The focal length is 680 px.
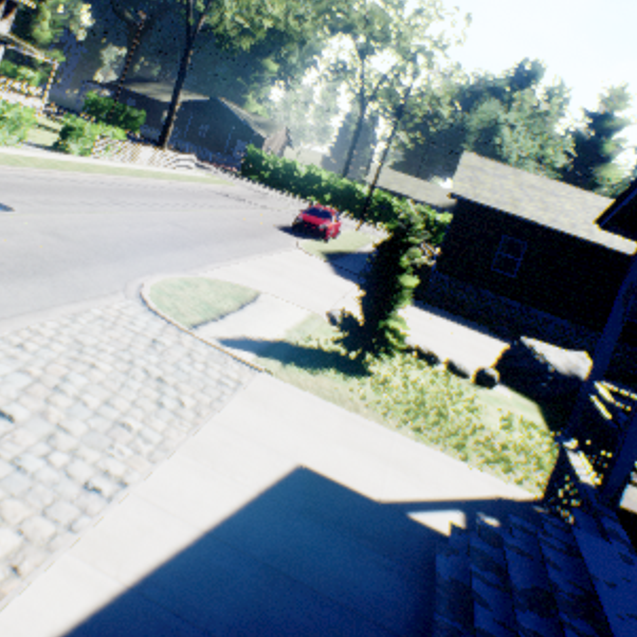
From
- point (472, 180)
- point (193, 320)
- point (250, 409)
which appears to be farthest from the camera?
point (472, 180)

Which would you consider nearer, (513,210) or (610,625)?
(610,625)

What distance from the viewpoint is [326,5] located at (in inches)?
2714

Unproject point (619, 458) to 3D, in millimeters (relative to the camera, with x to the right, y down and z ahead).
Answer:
(3603, 1571, 9205)

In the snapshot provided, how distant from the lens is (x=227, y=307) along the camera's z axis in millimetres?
15461

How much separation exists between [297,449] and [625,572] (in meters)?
4.16

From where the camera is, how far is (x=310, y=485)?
9.24 m

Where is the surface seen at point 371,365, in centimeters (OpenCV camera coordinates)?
(111, 90, 1585)

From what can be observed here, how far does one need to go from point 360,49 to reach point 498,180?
42.5 meters

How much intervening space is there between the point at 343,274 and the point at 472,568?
64.9 feet

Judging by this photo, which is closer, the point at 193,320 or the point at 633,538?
the point at 633,538

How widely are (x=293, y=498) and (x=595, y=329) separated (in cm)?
2372

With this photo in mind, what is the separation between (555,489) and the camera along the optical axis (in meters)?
11.7

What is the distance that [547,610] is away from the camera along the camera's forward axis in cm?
719

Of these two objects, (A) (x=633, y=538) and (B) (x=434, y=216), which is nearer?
(A) (x=633, y=538)

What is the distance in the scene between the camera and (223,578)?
22.3ft

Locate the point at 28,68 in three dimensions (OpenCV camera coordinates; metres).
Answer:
(-33.49, -28.63, 71.30)

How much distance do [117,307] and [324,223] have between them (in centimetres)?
2223

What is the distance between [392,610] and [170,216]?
20059 millimetres

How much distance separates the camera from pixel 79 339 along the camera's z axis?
10544 millimetres

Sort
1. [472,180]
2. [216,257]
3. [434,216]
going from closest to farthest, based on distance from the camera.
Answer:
[216,257]
[472,180]
[434,216]

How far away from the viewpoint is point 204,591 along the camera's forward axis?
6.53 m

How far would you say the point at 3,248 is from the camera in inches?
533
